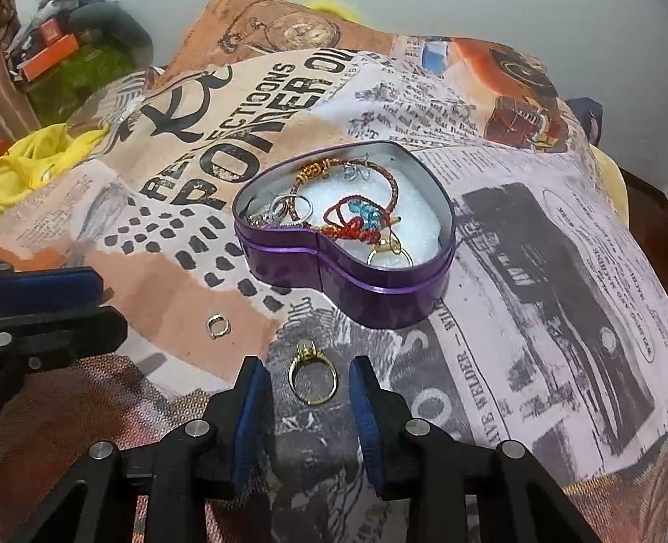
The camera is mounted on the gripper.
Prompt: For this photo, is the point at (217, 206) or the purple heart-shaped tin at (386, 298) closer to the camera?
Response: the purple heart-shaped tin at (386, 298)

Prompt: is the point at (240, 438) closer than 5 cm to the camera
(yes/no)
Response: no

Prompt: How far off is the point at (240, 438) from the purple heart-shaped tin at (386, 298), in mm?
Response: 71 mm

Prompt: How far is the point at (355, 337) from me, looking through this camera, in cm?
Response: 12.9 cm

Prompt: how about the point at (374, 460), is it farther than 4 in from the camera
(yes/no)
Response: no

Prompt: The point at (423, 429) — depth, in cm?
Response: 7.4 cm

